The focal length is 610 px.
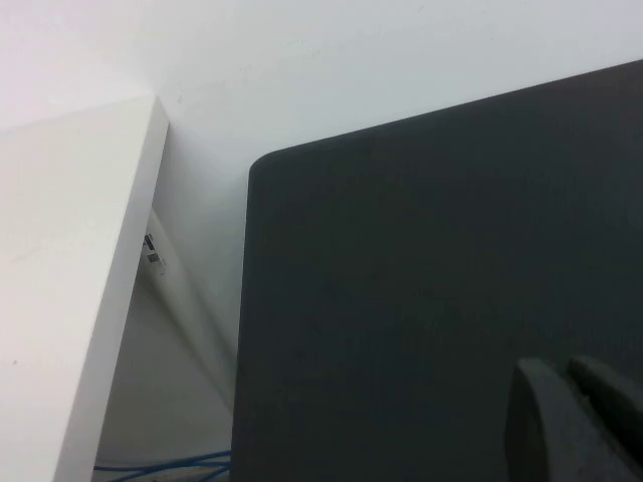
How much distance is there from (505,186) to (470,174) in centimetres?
3.9

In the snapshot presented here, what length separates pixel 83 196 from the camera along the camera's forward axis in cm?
60.1

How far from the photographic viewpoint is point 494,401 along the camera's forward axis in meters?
0.40

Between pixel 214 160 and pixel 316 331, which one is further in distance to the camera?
pixel 214 160

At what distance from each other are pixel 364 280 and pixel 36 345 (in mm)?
260

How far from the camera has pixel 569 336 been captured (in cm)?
42.2

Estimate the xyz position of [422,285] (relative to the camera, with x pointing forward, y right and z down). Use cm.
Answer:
(49.3, 7.9, 3.1)

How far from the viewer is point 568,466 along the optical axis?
0.257 ft

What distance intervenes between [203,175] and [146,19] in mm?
183

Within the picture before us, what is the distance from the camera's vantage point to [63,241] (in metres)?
0.55

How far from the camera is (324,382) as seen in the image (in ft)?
1.48

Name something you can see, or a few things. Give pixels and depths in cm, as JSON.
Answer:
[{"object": "black table", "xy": [422, 281], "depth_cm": 49.6}]

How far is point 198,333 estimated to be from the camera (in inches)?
34.62

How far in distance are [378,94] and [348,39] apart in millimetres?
70

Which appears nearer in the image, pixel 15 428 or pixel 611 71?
pixel 15 428

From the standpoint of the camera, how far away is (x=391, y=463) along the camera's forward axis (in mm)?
391

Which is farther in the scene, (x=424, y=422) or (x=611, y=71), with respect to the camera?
(x=611, y=71)

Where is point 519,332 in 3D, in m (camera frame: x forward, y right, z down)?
(0.436, 0.139, 0.061)
